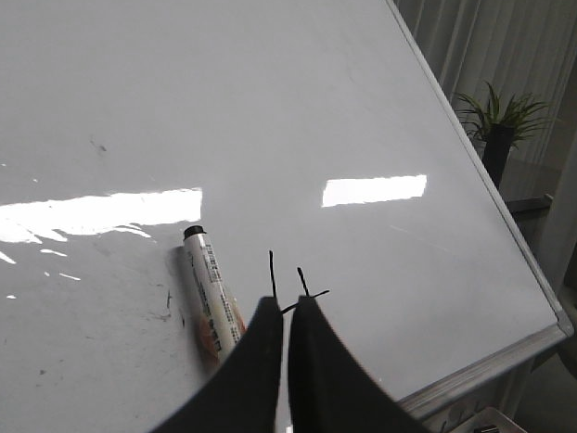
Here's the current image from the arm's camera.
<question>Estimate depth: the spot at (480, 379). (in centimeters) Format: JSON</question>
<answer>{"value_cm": 41.8}</answer>
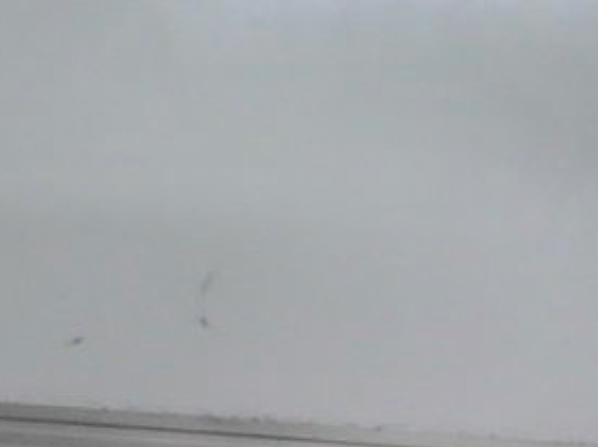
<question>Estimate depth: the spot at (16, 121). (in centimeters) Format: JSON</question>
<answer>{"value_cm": 19.6}</answer>
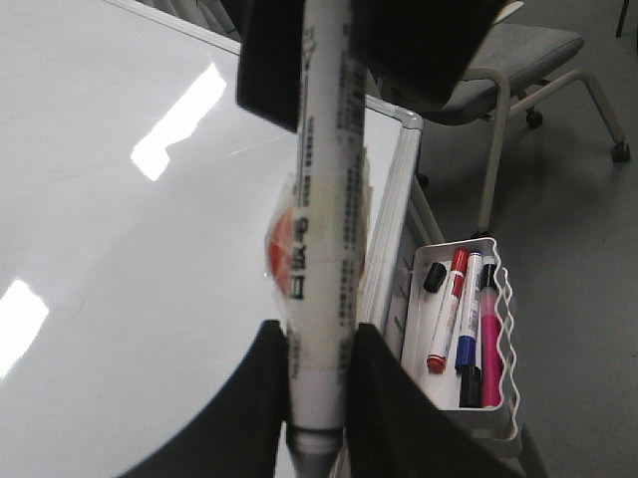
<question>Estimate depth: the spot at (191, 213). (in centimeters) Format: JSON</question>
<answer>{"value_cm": 31.2}</answer>
